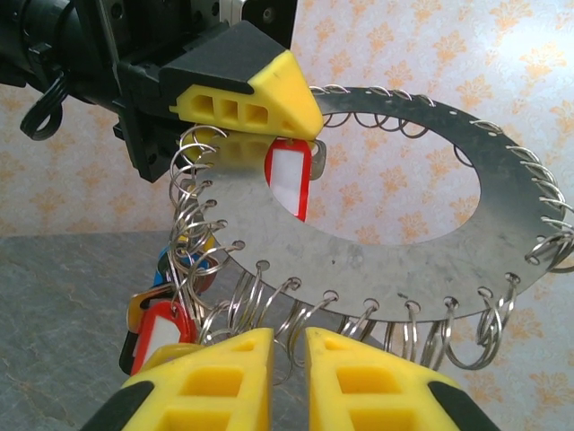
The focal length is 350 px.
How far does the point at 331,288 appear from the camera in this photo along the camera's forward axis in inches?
4.03

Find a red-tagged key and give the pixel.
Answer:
[154, 330]

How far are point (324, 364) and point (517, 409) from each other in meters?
0.628

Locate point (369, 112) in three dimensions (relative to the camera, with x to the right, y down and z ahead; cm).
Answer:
(4.2, -5.3, 18.6)

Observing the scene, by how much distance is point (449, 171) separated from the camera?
0.602 m

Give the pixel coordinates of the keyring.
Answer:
(404,260)

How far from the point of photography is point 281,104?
0.486ft

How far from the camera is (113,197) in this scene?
76.0cm

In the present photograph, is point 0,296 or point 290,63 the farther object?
point 0,296

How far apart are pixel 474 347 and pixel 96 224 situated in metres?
0.773

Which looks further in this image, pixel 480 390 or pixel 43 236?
pixel 43 236

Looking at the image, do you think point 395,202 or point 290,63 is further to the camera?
point 395,202

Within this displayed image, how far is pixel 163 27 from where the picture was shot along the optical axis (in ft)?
0.510

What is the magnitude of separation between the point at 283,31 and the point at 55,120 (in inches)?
5.73

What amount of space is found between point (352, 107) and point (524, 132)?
18.81 inches

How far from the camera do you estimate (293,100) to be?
0.506 feet

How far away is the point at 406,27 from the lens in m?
0.656

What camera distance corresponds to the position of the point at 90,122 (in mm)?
665

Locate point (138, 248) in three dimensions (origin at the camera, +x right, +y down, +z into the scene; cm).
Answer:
(-29.8, 7.0, 68.6)
